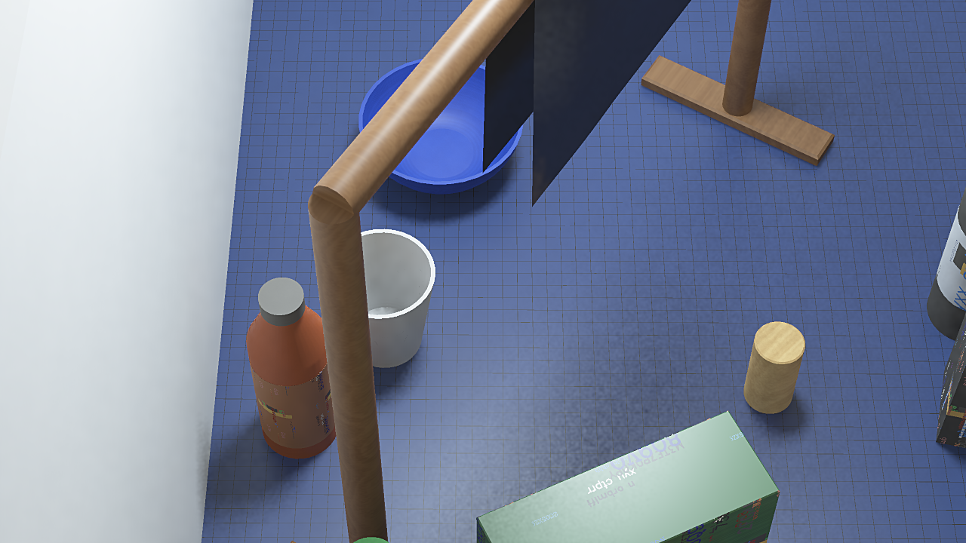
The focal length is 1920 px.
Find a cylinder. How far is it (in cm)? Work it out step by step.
Position in the image: (773, 367)
Edges: (749, 361), (797, 373)
Size in the image = √((797 - 749)² + (373 - 361)²) = 49 px
Actual size ≈ 3.5 cm
Depth = focal length · actual size / size in the image = 1920 · 3.5 / 49 = 137.1 cm
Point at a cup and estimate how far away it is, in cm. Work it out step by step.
Position in the image: (394, 291)
Edges: (396, 231), (407, 359)
Size in the image = √((407 - 396)² + (359 - 231)²) = 128 px
Actual size ≈ 9.7 cm
Depth = focal length · actual size / size in the image = 1920 · 9.7 / 128 = 145.5 cm
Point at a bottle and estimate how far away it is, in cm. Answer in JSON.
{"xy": [290, 372], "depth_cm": 128.0}
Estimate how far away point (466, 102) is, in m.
1.545
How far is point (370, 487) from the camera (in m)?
1.128
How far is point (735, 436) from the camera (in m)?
1.117
